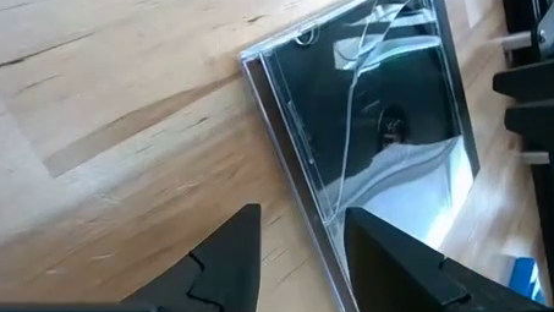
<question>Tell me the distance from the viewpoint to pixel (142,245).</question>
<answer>9cm</answer>
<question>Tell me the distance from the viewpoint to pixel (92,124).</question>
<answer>9cm</answer>
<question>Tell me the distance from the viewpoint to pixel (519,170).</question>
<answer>34cm</answer>
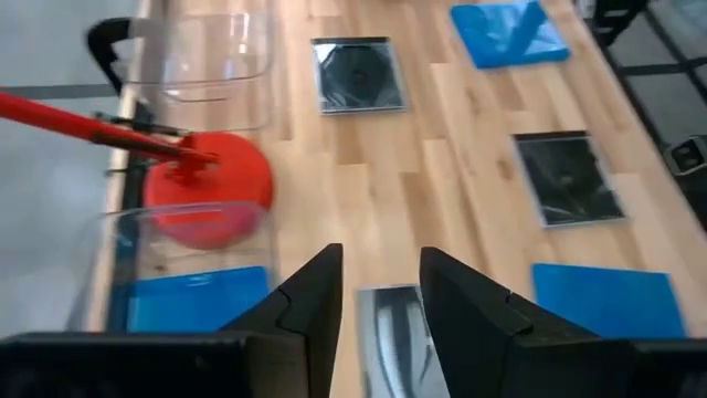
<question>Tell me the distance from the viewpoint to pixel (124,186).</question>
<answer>42cm</answer>
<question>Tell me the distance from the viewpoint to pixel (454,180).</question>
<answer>49cm</answer>
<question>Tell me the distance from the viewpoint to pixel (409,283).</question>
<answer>42cm</answer>
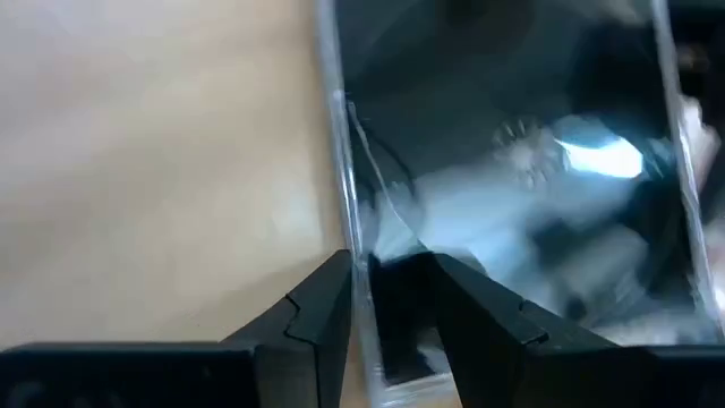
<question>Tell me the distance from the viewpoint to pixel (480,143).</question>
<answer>12cm</answer>
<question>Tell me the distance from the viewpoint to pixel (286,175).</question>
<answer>10cm</answer>
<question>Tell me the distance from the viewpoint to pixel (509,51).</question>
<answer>12cm</answer>
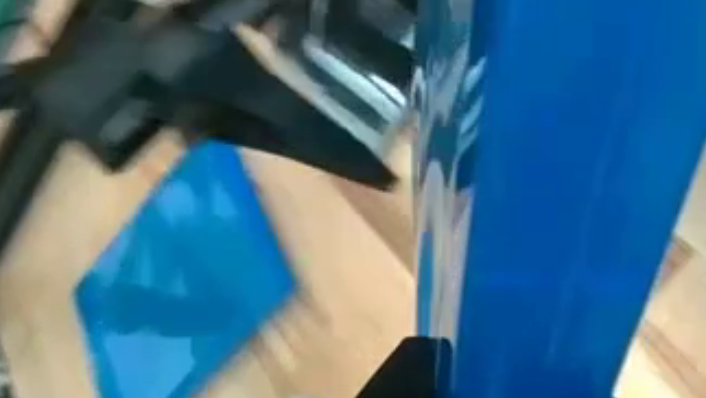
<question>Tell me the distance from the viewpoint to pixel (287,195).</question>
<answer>40cm</answer>
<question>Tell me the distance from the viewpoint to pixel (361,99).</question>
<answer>29cm</answer>
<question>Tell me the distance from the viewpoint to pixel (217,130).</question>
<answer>26cm</answer>
